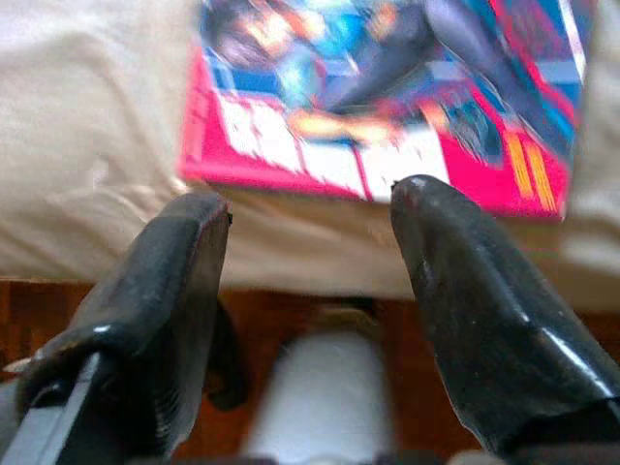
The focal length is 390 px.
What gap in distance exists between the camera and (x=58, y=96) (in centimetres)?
25.9

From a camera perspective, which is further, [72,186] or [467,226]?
[72,186]

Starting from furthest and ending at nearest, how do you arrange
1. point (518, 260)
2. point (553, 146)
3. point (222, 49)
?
point (222, 49), point (553, 146), point (518, 260)

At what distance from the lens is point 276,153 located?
9.12 inches

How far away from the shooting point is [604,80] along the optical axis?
0.675ft

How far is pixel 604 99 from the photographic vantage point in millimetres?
205

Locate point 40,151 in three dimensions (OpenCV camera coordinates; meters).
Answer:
(-0.182, -0.054, 0.263)

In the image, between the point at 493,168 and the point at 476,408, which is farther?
the point at 493,168

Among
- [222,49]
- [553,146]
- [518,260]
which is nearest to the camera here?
[518,260]

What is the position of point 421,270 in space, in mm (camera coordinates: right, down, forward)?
(25, 9, 84)

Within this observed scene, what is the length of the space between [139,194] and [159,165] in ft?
0.083

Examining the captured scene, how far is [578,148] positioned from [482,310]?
0.198m

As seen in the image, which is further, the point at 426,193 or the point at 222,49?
the point at 222,49

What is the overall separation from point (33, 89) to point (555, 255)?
13.73 inches

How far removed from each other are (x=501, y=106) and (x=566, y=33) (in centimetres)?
4.8

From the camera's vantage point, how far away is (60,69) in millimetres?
258

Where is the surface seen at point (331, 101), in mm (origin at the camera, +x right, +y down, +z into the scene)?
(15, -76, 225)

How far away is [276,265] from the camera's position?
25.6 centimetres

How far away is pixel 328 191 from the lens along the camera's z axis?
0.738 feet

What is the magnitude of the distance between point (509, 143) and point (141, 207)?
0.756 feet

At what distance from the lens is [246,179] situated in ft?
0.778

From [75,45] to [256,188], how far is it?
0.159 meters

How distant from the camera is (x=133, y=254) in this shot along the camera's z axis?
2.49 inches
